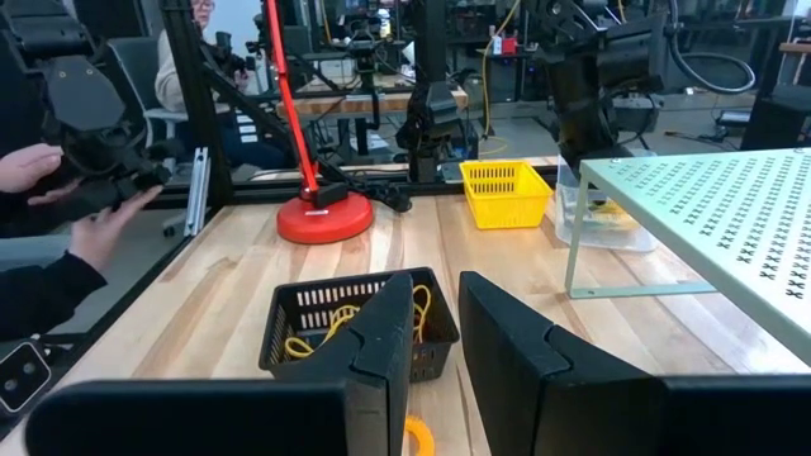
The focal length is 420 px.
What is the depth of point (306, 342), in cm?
39.7
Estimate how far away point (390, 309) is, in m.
0.08
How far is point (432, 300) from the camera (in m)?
0.39
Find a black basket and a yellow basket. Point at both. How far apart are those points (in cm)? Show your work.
Black basket: at (306, 302), depth ~ 40.5 cm
Yellow basket: at (520, 208), depth ~ 58.0 cm
Difference in the image plane ~ 27.7 cm
Depth difference = 58.0 - 40.5 = 17.5 cm
Distance = sqrt(difference in the image plane**2 + depth difference**2) = sqrt(27.7**2 + 17.5**2) = 32.8 cm
